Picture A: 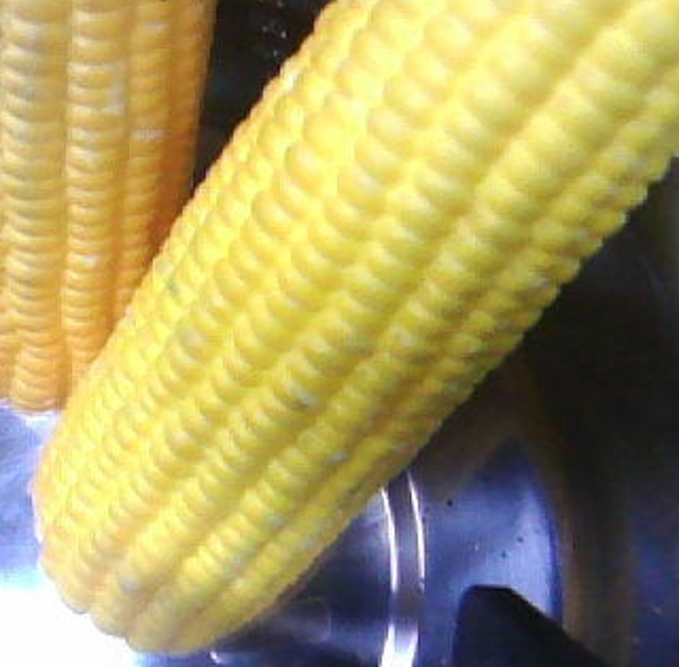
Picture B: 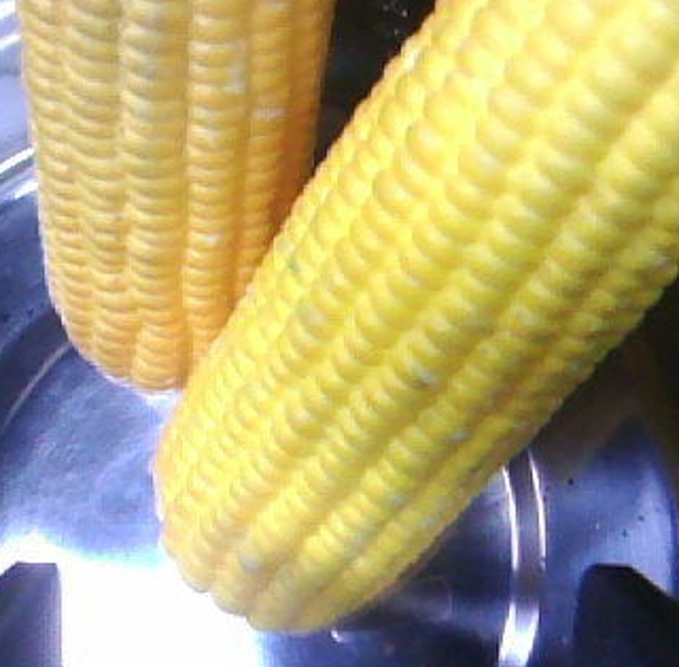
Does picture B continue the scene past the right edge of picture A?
no
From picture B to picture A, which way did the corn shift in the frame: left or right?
left
